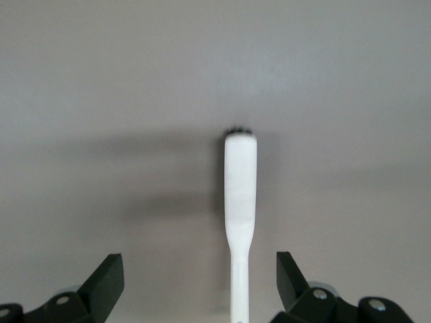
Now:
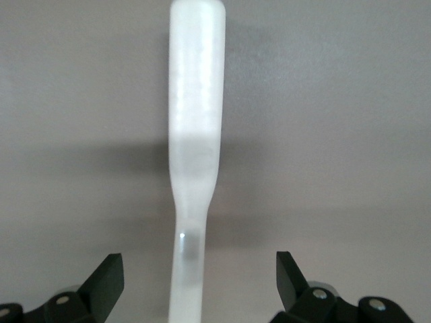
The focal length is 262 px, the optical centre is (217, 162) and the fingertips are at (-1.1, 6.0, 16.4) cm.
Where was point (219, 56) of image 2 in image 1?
[254, 166]
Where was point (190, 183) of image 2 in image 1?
[239, 237]
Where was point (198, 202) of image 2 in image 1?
[243, 247]
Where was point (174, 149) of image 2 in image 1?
[228, 218]
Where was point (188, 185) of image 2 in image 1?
[237, 238]
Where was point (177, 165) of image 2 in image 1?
[230, 227]
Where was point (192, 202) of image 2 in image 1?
[240, 248]
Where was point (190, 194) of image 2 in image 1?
[239, 243]
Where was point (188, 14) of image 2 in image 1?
[239, 148]
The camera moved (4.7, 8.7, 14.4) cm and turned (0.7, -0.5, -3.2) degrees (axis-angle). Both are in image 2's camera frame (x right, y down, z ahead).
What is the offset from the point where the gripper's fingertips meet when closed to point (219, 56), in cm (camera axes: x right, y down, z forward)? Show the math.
Match in image 1: (254, 166)
Lens distortion: small
Corrected for the turn = (254, 166) rotated by (-0.7, 0.5, 3.2) degrees = (256, 171)
Shift in y = 171 − 56 = 115 px
Pixels from centre = 171 − 162 = 9 px
Depth = (focal length × move down − pixels from centre × move ahead) / shift = (262 × 8.7 − 9 × 14.4) / 115 = (2279.4 − 129.6) / 115 = 2149.8 / 115 = 18.7 cm
Right of the camera = (x − centre x) × depth / focal length = (219 − 217) × 18.7 / 262 = 0.1 cm
Down from the camera = (y − centre y) × depth / focal length = (56 − 162) × 18.7 / 262 = -7.6 cm
From the fingertips = (right, down, depth) − fingertips = (0.1, -7.6, 18.7) − (-1.1, 6.0, 16.4) = (1.2, -13.6, 2.3) cm
Would closing now pinch that exact spot? no
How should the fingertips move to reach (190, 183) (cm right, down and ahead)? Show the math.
Match in image 1: (239, 237)
Lens distortion: small
Corrected for the turn = (239, 237) rotated by (-0.7, 0.5, 3.2) degrees = (237, 242)
Shift in y = 242 − 183 = 59 px
Pixels from centre = 242 − 162 = 80 px
Depth = (focal length × move down − pixels from centre × move ahead) / shift = (262 × 8.7 − 80 × 14.4) / 59 = (2279.4 − 1152) / 59 = 1127.4 / 59 = 19.1 cm
Right of the camera = (x − centre x) × depth / focal length = (190 − 217) × 19.1 / 262 = -2.0 cm
Down from the camera = (y − centre y) × depth / focal length = (183 − 162) × 19.1 / 262 = 1.5 cm
From the fingertips = (right, down, depth) − fingertips = (-2.0, 1.5, 19.1) − (-1.1, 6.0, 16.4) = (-0.9, -4.5, 2.7) cm
Would closing now pinch that exact spot? no
